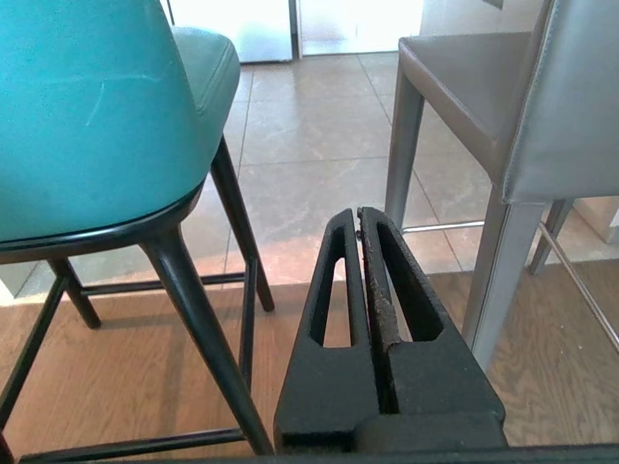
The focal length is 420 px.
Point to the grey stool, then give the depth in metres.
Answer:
[614,96], 0.311 metres

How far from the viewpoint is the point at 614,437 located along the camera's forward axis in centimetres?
71.7

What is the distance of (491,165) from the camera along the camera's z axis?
393mm

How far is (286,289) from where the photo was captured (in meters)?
1.026

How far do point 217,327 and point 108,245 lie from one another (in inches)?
7.34

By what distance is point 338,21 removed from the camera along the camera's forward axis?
2.317m

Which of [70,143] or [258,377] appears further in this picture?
[258,377]

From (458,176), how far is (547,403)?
80.1 cm

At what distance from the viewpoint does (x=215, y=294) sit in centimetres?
102.0

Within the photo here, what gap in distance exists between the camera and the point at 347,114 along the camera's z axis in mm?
1787

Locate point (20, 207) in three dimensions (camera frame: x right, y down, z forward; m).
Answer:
(-0.204, -0.017, 0.299)

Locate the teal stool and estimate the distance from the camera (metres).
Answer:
[53,116], 0.258 metres

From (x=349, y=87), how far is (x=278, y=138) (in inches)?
24.21

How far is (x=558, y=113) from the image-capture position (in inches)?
12.53

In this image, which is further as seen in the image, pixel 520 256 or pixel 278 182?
pixel 278 182

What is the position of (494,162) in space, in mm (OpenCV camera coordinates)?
(175, -66, 386)

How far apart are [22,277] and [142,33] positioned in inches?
40.89

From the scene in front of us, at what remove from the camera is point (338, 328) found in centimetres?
94.9

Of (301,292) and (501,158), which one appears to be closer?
(501,158)
